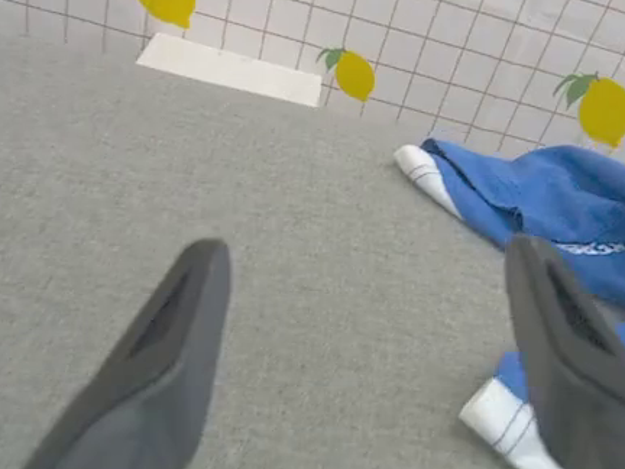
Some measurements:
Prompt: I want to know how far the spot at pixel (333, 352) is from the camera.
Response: Roughly 10.2 inches

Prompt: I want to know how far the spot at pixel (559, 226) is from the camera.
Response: Roughly 13.1 inches

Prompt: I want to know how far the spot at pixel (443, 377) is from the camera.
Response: Roughly 10.3 inches

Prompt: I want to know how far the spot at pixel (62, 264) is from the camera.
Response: Roughly 10.5 inches

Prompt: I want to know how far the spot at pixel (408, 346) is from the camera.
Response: Roughly 10.6 inches

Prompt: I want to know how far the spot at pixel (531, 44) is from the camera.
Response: Roughly 34.5 inches

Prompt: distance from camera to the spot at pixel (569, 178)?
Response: Roughly 14.1 inches

